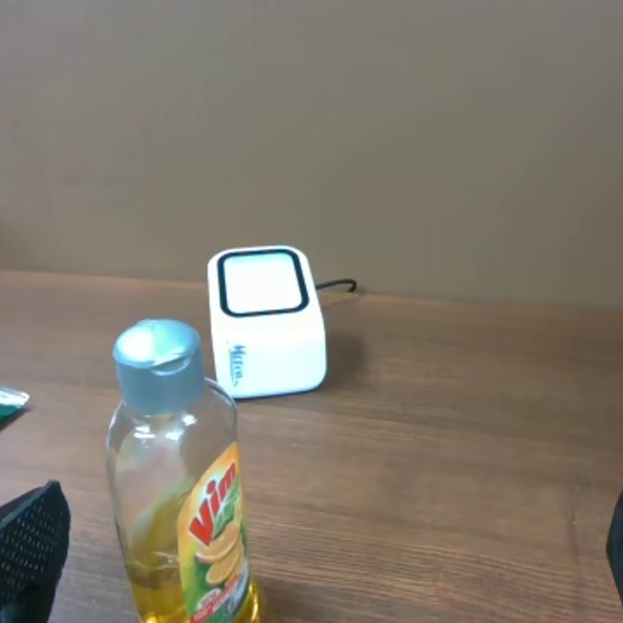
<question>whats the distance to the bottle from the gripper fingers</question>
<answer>About 12.9 cm.</answer>
